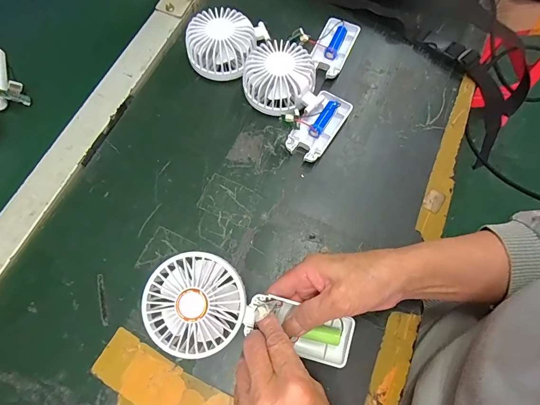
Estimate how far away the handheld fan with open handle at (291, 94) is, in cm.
39.7
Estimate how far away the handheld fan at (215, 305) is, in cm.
29.4
